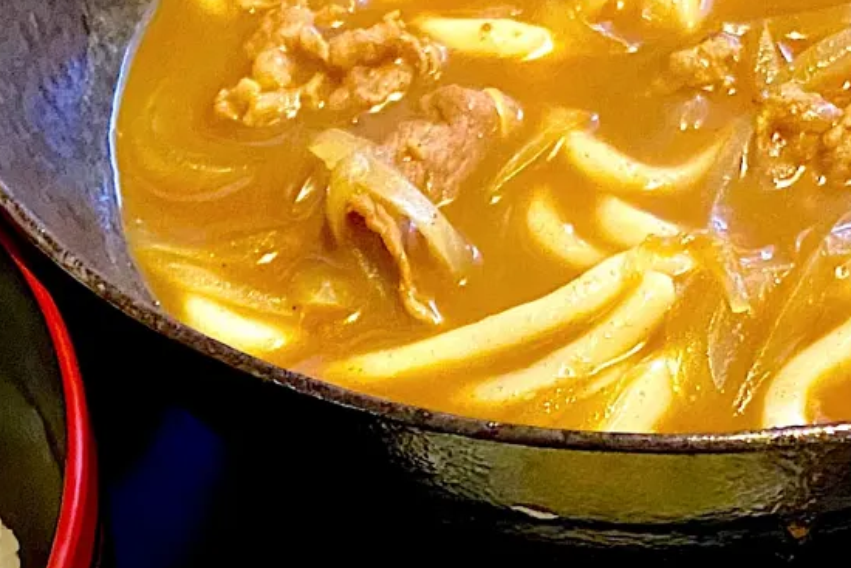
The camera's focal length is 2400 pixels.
[request] Point x=220, y=542 is how far from the sliced beef seen at x=420, y=181? Use millimetres.
[reply] Point x=220, y=542 lies at a distance from the sliced beef seen at x=420, y=181 of about 64 mm.
[request] depth of the sliced beef seen at x=420, y=181
Use millimetres.
[reply] The z-distance from the camera to the sliced beef seen at x=420, y=181 is 373 mm.
[request] How much distance separates the camera from point x=220, y=542? Use millimetres.
[reply] Looking through the camera, point x=220, y=542 is about 364 mm away.
[request] From where this photo was taken, how far away is point x=344, y=82? Use millimetres.
[reply] Measured from the camera, point x=344, y=82 is 396 mm away.
